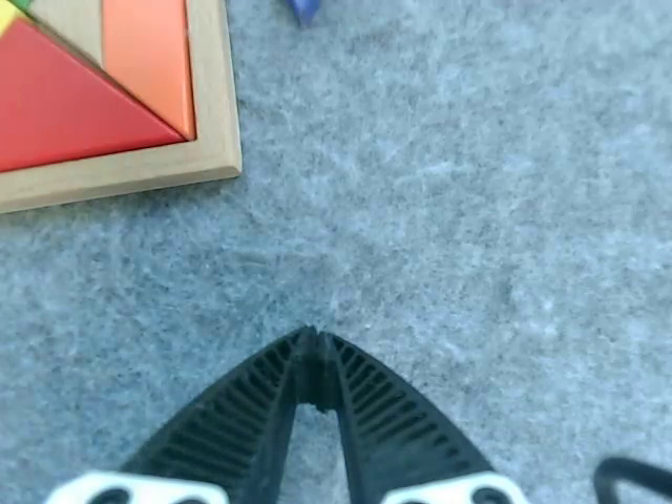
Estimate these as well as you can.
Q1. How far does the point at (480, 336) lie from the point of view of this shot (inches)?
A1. 5.1

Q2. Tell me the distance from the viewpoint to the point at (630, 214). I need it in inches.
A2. 5.2

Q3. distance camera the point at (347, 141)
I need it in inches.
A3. 5.5

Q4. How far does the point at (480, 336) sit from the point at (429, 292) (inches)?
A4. 0.7

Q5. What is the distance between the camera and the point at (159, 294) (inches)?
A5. 5.5

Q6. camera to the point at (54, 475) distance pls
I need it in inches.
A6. 5.3

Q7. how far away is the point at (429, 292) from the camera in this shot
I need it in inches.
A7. 5.2

